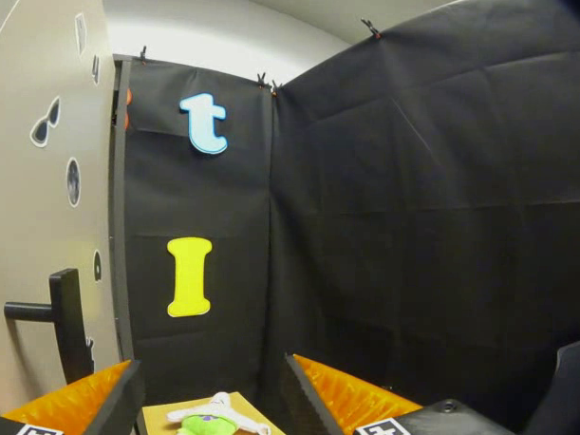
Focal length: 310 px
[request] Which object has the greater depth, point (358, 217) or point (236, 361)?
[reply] point (236, 361)
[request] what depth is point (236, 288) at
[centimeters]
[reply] around 108.7 cm
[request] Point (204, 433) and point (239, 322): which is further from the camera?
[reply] point (239, 322)
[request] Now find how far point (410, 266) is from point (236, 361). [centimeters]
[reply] around 77.9 cm
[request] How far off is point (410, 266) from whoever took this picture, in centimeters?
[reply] around 75.9 cm
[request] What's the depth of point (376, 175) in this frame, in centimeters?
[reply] around 86.6 cm
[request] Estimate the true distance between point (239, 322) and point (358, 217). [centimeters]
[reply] around 62.2 cm
